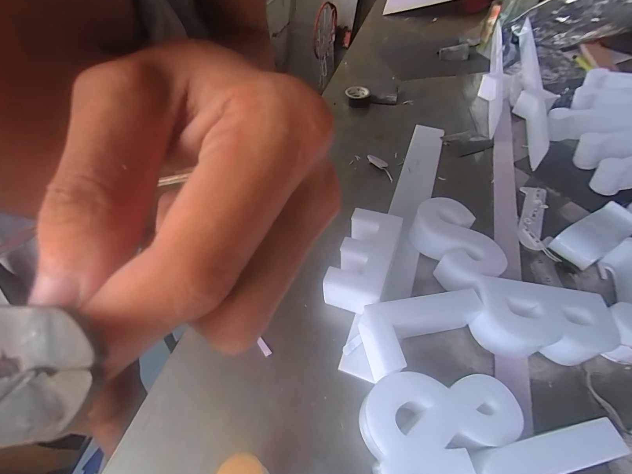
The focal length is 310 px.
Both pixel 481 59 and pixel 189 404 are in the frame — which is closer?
pixel 189 404

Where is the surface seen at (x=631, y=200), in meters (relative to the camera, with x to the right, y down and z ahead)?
(0.458, -0.054, 0.451)

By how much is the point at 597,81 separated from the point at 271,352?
2.563ft

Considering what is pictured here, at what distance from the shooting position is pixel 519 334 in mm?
270

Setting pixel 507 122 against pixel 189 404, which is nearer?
pixel 189 404

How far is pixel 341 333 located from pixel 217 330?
0.256 metres

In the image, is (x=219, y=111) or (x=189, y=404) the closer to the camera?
(x=219, y=111)

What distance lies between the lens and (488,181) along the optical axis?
47.5cm

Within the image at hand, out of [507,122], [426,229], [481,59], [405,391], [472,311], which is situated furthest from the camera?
[481,59]

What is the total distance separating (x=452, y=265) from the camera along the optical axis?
323 millimetres

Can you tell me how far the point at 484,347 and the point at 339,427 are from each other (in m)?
0.157

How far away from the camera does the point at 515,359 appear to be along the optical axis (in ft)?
0.959

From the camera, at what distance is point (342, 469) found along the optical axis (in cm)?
24.4

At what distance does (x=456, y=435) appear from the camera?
0.737 ft

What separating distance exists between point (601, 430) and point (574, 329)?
7.7cm

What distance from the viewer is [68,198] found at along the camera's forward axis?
58 mm

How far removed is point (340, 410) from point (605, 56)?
3.562ft

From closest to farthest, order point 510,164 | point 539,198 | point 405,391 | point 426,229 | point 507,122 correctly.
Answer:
point 405,391
point 426,229
point 539,198
point 510,164
point 507,122

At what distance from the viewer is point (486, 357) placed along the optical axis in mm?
299

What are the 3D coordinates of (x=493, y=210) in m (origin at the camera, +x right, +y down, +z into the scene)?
(0.248, -0.038, 0.430)

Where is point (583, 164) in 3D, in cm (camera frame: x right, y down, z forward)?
(43.6, -11.9, 50.0)

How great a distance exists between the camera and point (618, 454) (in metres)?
0.216

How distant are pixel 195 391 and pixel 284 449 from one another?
89 mm
